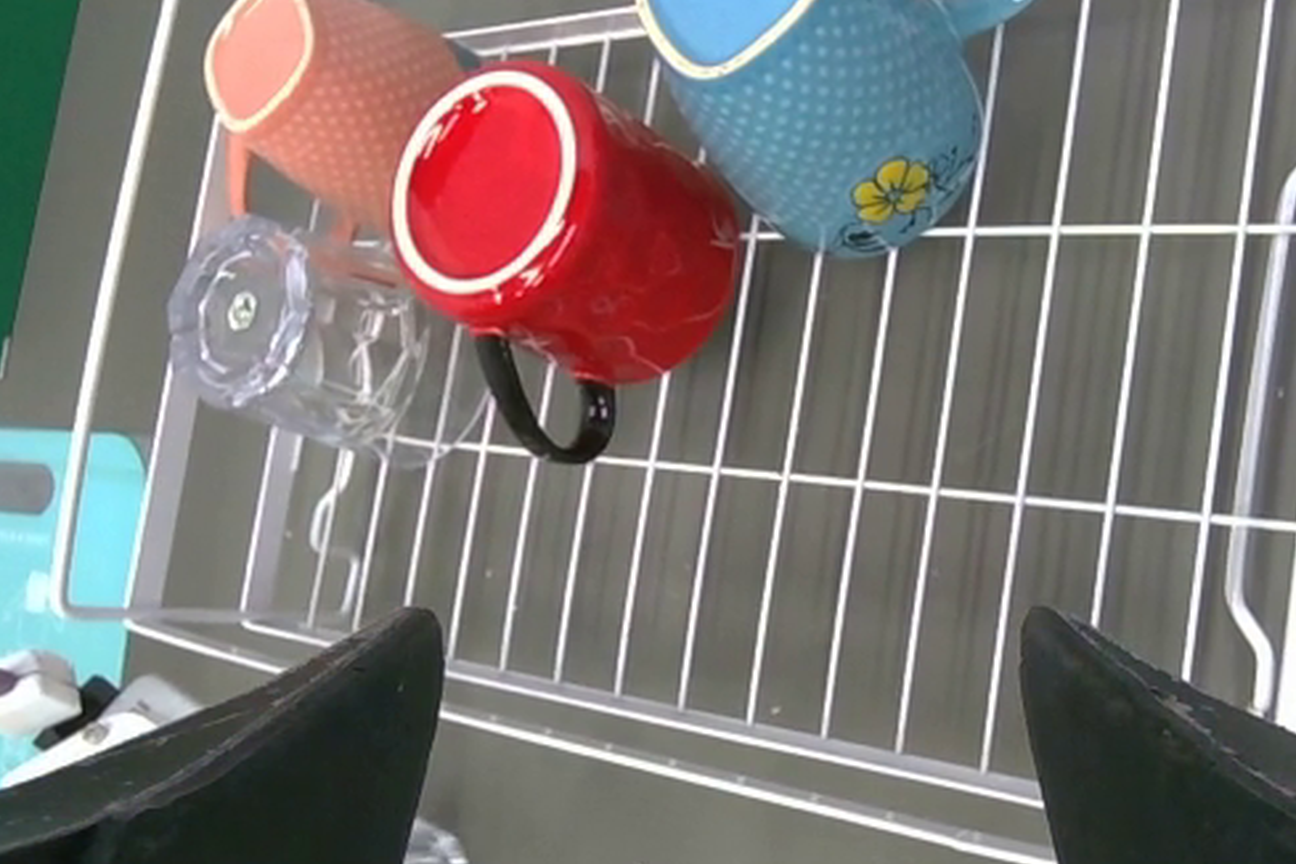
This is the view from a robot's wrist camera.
What's the z-distance of the blue mug near (822, 88) from the camera?
Answer:
Approximately 266 mm
I'm curious how wide the red mug near (552, 226) is.
Answer:
Approximately 113 mm
please estimate depth for the red mug near (552, 226)
Answer:
Approximately 298 mm
